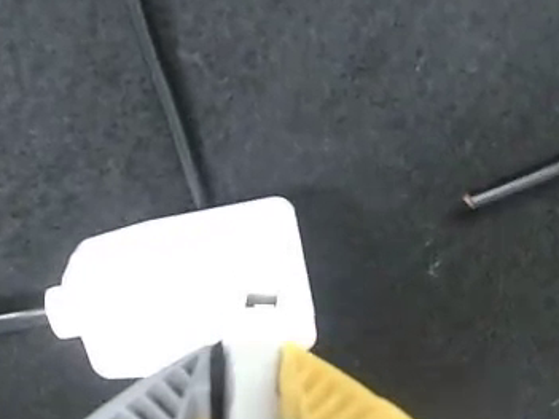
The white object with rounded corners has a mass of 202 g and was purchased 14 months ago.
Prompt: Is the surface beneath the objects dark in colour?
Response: Yes, the surface beneath the objects is dark in colour.

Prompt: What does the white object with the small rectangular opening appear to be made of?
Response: It appears to be made of plastic.

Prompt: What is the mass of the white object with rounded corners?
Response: The mass of the white object is 202 g.

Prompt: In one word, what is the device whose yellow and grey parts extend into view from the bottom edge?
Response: Gripper

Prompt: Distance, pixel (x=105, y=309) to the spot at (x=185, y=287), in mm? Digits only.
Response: 18

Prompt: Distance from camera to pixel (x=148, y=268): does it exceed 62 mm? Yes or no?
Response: Yes

